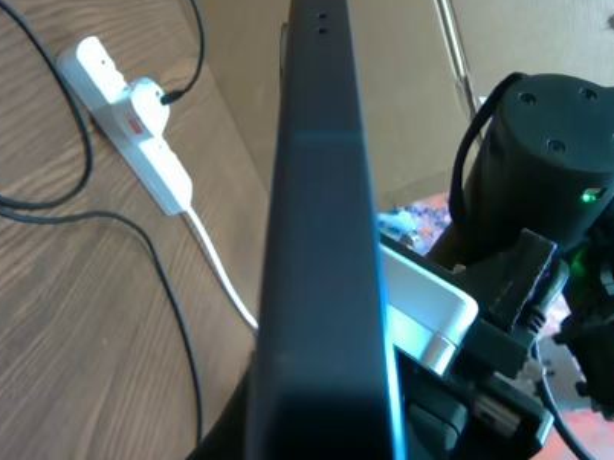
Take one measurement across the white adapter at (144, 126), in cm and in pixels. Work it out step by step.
Physical size ~ 20.0 cm
Edge pixels: (80, 41), (191, 189)
Apparent size = sqrt((191 - 80)**2 + (189 - 41)**2) = 185 px
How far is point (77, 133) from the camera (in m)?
0.452
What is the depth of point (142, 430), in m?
0.404
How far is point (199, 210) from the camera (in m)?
0.665
